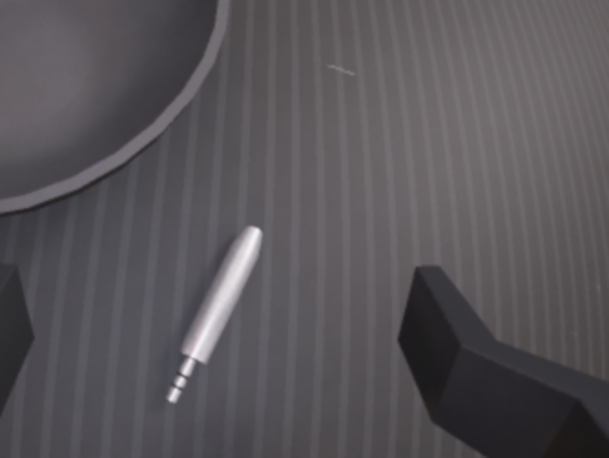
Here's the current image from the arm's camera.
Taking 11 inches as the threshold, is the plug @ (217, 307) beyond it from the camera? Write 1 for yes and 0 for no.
0
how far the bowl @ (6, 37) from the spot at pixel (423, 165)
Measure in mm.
156
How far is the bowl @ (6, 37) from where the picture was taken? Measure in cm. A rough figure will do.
14
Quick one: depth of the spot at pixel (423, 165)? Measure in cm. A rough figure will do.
18
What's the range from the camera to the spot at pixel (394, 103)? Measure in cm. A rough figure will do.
18
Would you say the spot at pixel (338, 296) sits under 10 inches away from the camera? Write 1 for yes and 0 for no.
1
